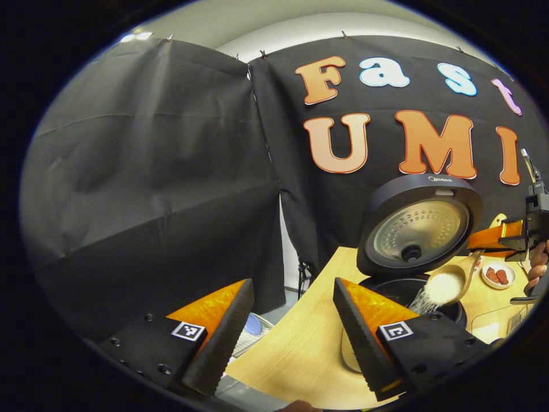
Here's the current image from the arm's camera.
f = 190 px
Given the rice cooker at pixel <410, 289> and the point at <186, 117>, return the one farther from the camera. My answer is the point at <186, 117>.
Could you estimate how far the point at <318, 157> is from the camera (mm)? About 889 mm from the camera.
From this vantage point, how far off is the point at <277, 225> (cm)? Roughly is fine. Approximately 113 cm.
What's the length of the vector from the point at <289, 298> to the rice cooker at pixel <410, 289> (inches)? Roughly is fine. Roughly 54 in in a straight line.
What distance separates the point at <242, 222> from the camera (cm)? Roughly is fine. Estimated at 84 cm.
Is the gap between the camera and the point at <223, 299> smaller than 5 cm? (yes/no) No
